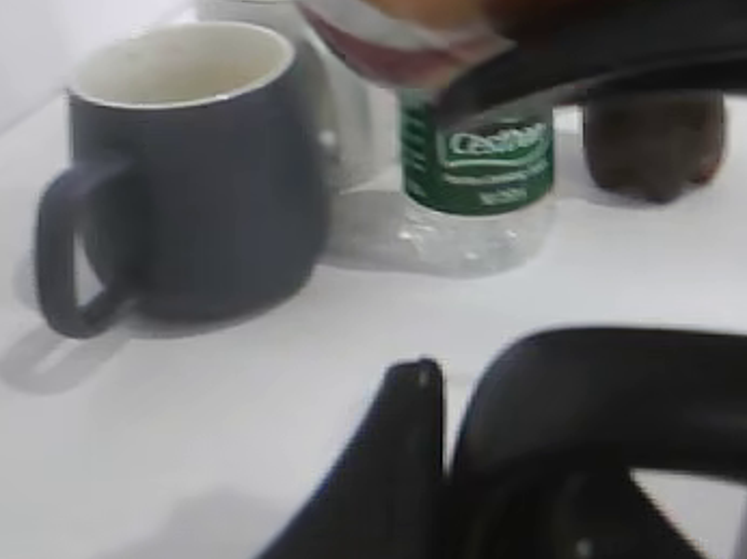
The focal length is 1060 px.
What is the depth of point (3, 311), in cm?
38.6
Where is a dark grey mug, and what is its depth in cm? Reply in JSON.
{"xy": [193, 193], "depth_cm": 34.8}
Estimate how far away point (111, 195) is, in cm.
34.0
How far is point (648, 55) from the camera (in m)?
0.15
